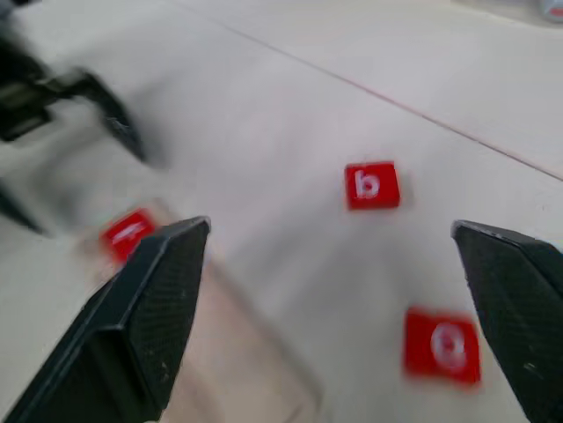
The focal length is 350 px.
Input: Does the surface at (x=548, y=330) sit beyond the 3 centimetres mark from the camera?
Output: Yes
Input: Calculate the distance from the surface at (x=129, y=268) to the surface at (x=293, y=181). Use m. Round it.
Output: roughly 0.15 metres
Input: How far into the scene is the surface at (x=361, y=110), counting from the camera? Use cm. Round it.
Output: It's roughly 24 centimetres from the lens.
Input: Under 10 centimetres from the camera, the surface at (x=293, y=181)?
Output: No
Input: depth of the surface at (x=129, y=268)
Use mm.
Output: Approximately 69 millimetres.
